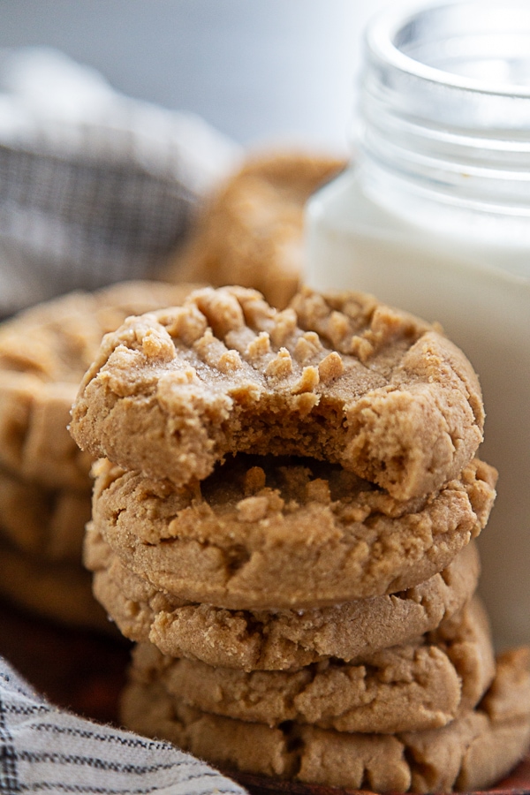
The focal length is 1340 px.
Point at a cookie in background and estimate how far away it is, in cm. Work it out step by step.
Pixel: (254, 226)
Edge pixels: (207, 281), (316, 154)
Size in the image = √((316 − 207)² + (281 − 154)²) = 167 px
True size ≈ 4.0 cm
Distance = focal length × true size ÷ size in the image = 1340 × 4.0 ÷ 167 = 32.1 cm
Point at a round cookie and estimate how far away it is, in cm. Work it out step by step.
Pixel: (283, 389)
Edge pixels: (85, 382), (480, 400)
Size in the image = √((480 − 85)² + (400 − 382)²) = 395 px
True size ≈ 6.1 cm
Distance = focal length × true size ÷ size in the image = 1340 × 6.1 ÷ 395 = 20.7 cm
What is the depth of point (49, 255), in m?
0.337
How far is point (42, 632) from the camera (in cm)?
27.0
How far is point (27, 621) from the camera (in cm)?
27.2
